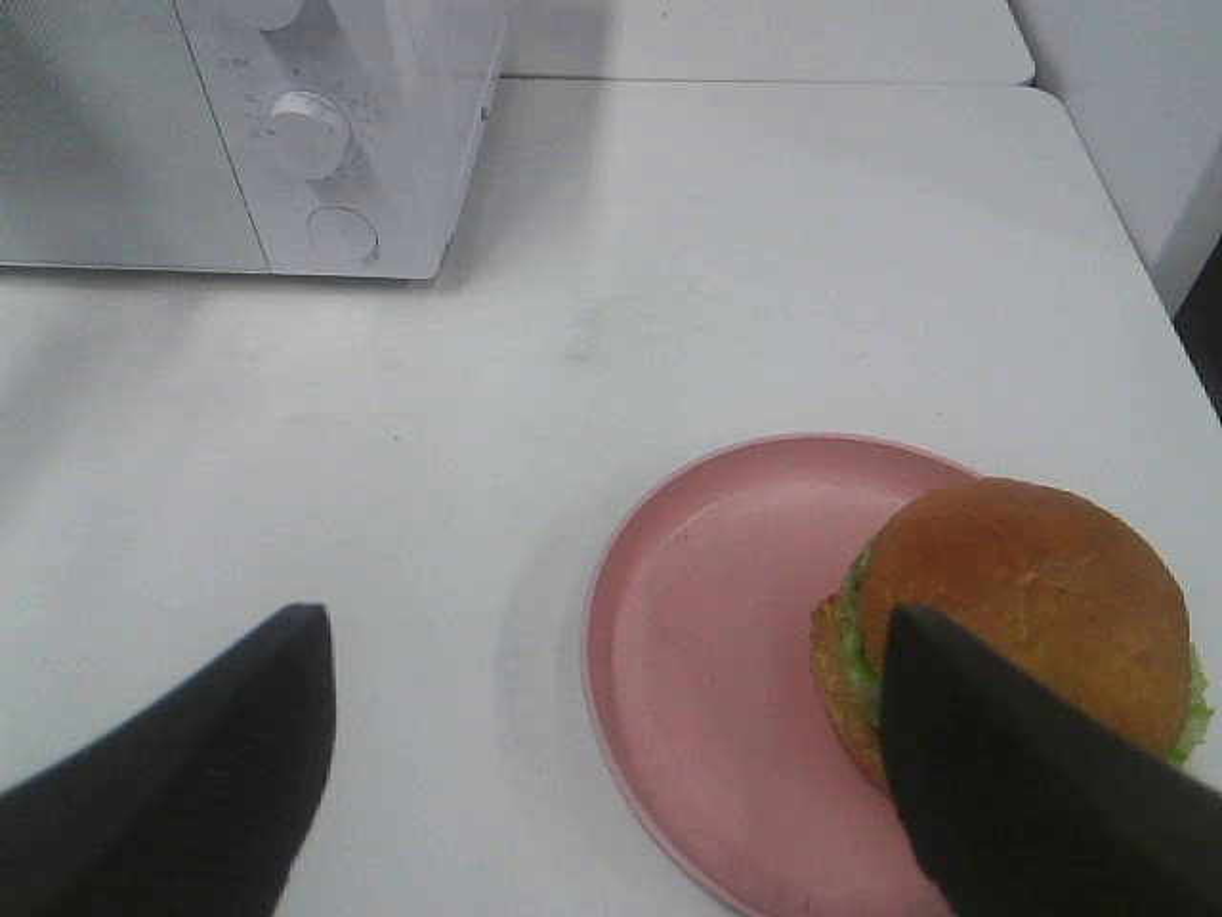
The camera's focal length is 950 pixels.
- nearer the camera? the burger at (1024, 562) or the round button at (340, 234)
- The burger.
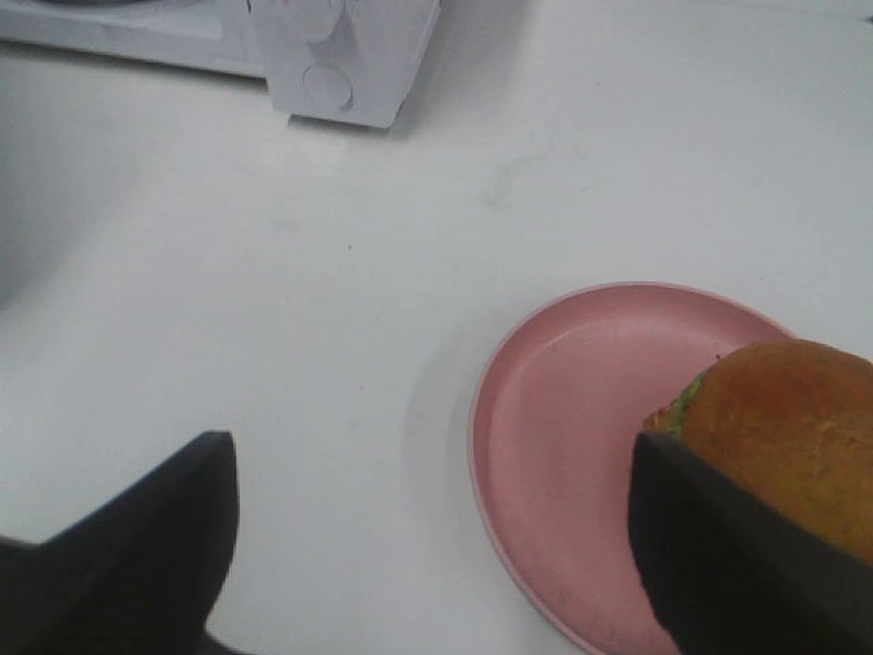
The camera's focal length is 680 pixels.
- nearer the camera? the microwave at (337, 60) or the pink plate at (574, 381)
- The pink plate.
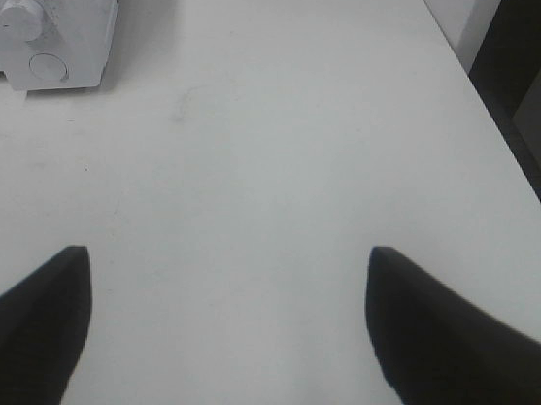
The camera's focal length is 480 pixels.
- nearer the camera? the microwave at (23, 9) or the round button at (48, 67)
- The microwave.
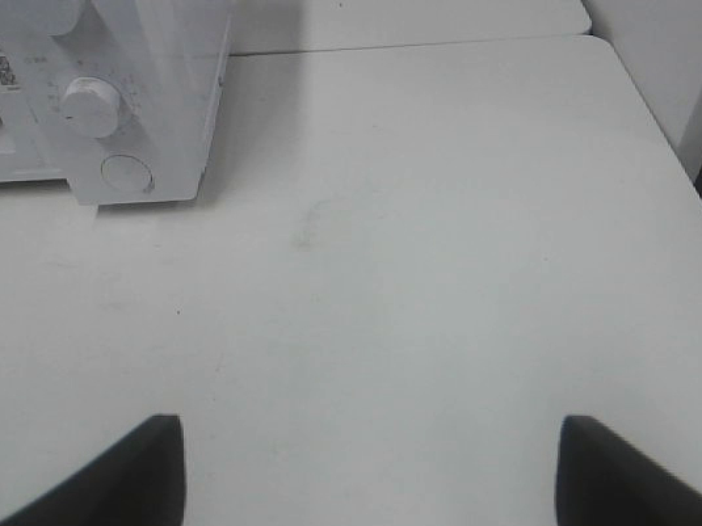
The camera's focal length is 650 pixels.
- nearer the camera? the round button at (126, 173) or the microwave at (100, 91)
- The microwave.
